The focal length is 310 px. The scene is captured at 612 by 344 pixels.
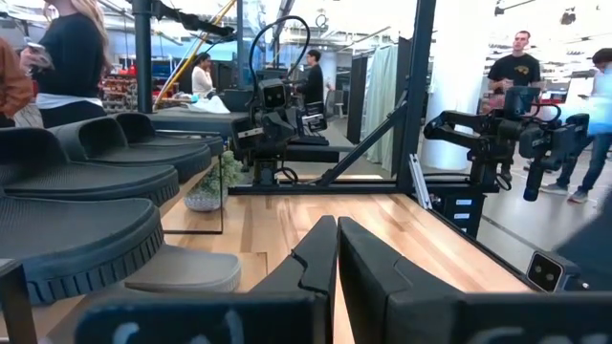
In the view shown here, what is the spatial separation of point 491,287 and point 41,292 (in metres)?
0.425

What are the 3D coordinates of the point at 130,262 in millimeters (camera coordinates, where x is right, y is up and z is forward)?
(-94, -46, 163)

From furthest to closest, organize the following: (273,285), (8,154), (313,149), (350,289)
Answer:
(313,149)
(8,154)
(350,289)
(273,285)

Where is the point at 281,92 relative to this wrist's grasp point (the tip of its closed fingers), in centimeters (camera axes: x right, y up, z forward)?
(-6.0, 17.2, 46.4)

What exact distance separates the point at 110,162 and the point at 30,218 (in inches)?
5.85

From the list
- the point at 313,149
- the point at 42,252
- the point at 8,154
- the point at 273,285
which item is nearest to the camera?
the point at 273,285

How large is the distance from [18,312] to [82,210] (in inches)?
2.79

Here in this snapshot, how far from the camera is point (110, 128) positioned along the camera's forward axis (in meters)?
0.383

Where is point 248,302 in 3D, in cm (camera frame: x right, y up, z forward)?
(-0.7, -1.4, 3.5)

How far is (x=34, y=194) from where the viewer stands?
226 mm

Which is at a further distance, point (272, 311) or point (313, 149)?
point (313, 149)

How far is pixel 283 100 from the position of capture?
583 mm

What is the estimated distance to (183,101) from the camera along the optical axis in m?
1.345

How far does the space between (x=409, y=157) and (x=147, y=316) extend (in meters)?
0.728

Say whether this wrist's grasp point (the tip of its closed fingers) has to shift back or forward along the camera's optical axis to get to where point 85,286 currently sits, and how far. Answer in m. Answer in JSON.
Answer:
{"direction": "forward", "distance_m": 0.037}

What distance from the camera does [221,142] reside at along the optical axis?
464 millimetres

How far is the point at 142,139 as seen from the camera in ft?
1.503

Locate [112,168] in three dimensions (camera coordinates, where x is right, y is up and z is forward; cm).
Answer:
(-18.3, 0.6, 28.6)

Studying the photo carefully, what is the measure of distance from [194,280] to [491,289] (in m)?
0.342

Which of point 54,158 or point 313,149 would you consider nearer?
point 54,158

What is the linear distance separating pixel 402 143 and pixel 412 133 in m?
0.033

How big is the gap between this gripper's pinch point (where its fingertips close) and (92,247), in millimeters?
123

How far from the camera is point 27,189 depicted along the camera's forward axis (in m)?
0.226

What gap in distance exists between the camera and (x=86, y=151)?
0.325 m

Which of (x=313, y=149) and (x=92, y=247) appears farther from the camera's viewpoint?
(x=313, y=149)

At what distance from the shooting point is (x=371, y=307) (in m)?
0.067

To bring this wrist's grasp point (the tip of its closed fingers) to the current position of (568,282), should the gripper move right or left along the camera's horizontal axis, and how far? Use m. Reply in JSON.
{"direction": "right", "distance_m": 0.312}
